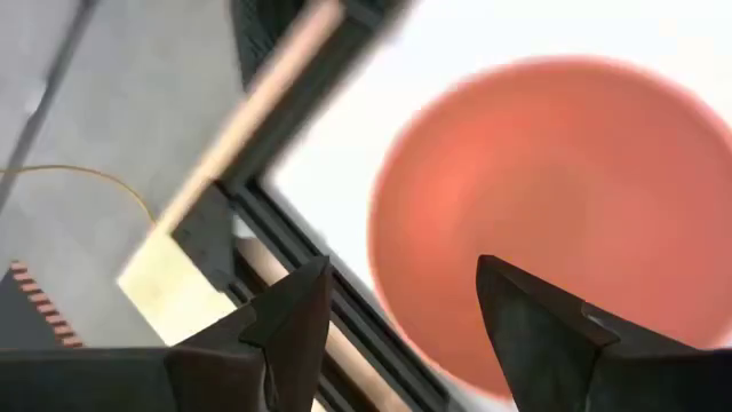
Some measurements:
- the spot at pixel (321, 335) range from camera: 9.3 centimetres
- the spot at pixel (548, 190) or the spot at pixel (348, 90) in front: The spot at pixel (548, 190)
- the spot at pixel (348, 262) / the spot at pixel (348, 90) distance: 12.2 centimetres
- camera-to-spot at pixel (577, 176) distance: 21.2 centimetres
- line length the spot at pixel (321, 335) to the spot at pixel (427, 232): 14.9 centimetres
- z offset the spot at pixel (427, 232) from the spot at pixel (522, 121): 3.2 centimetres
